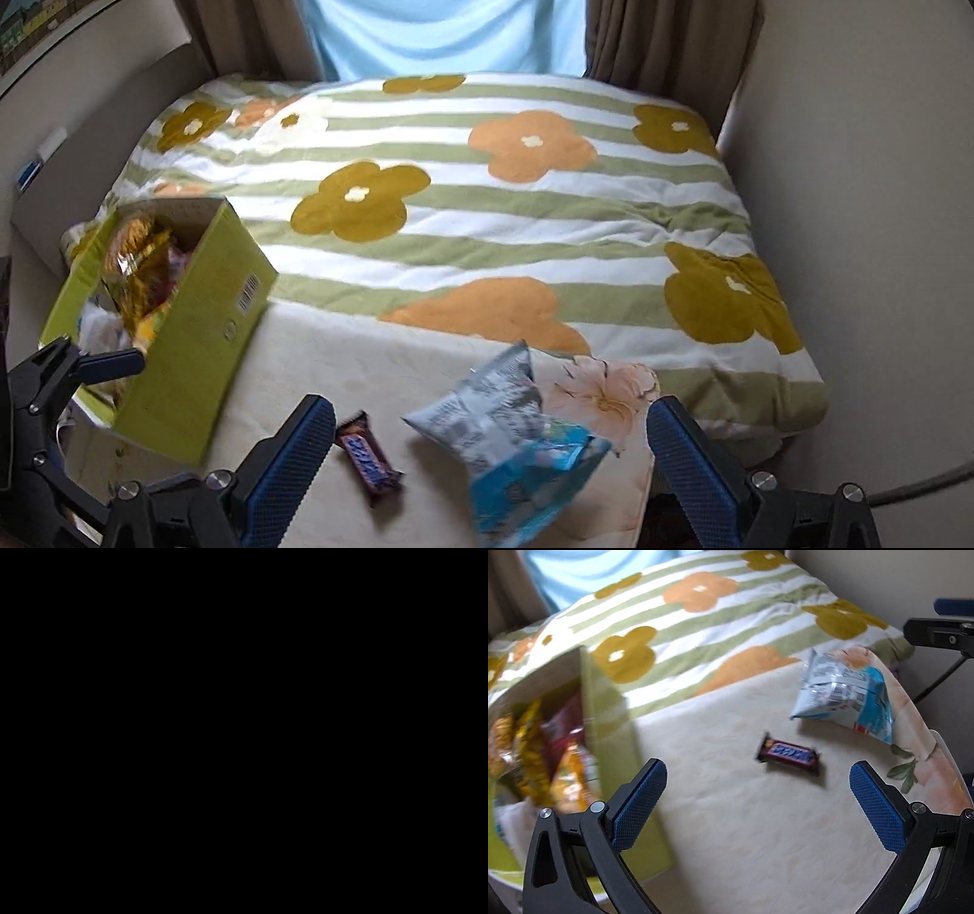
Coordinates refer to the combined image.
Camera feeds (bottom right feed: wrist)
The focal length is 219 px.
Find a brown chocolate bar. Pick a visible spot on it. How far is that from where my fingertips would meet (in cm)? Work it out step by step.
Where the fingertips would meet: pixel (759, 758), depth ≈ 13.1 cm
Brown chocolate bar: pixel (789, 754), depth ≈ 24.6 cm
Forward = object depth - fingertip depth = 24.6 - 13.1 = 11.5 cm
Right of the fingertips ≈ 3.5 cm
Down from the fingertips ≈ 2.8 cm
Straight-line distance = √(forward² + right² + down²) = √(11.5² + 3.5² + 2.8²) = 12.3 cm
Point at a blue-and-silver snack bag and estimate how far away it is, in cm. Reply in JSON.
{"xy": [845, 696], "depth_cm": 24.5}
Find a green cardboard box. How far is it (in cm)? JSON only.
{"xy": [615, 717], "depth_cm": 20.7}
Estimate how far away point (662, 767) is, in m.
0.101
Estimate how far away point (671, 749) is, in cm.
26.3
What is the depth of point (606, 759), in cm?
15.1
